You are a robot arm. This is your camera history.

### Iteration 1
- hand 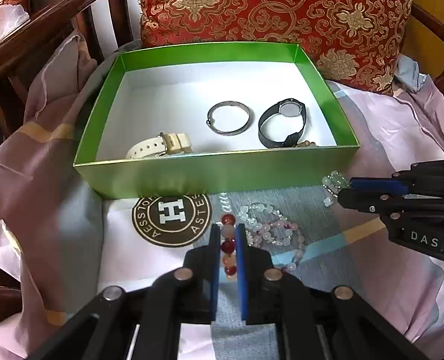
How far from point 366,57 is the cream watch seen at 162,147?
33.6 centimeters

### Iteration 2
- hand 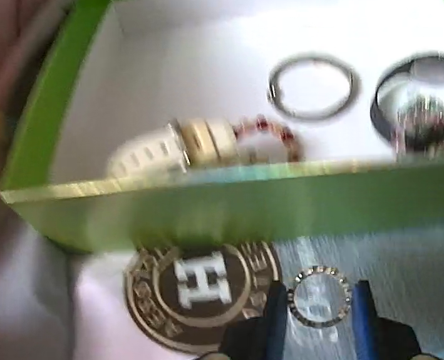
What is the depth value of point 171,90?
27.1 centimeters
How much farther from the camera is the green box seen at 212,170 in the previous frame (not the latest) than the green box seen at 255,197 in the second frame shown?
4.6 centimeters
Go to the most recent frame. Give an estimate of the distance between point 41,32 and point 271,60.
16.4 centimeters

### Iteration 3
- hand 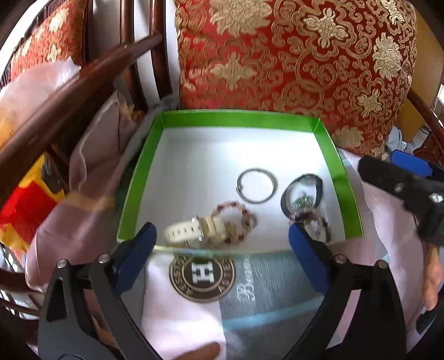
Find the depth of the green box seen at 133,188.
18.0 centimeters
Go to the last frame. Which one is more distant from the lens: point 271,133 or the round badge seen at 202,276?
Point 271,133
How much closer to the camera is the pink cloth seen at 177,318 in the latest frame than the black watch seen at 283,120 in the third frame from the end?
15.1 centimeters
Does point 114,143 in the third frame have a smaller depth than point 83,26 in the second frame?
Yep
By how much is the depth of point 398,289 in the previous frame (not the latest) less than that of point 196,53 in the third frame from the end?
12.0 centimeters
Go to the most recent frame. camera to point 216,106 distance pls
25.1 centimeters
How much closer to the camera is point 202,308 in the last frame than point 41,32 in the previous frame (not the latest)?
4.9 centimeters
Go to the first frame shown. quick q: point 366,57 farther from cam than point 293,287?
Yep
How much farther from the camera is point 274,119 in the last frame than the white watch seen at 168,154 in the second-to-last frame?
8.8 centimeters
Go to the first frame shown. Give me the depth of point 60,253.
17.4 centimeters
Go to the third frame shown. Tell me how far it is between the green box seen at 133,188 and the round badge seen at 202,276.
13.6 centimeters
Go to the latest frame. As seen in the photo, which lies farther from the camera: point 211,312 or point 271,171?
Point 271,171
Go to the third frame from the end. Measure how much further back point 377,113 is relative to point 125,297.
24.5 centimeters
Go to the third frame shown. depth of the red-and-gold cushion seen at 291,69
17.6 centimeters
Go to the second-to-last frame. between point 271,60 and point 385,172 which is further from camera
Point 271,60
